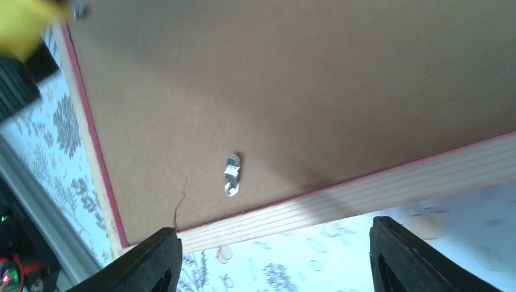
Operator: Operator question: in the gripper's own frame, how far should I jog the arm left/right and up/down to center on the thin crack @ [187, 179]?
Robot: 5.4 centimeters to the left; 2.4 centimeters down
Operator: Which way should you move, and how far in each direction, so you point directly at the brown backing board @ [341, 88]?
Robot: 3.6 centimeters to the right; 4.4 centimeters up
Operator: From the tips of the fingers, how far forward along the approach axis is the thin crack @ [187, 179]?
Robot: 8.0 centimeters
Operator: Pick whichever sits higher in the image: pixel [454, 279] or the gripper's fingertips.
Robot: the gripper's fingertips
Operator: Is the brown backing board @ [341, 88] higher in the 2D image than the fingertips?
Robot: yes
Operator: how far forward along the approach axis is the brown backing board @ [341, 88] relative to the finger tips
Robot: 5.3 centimeters
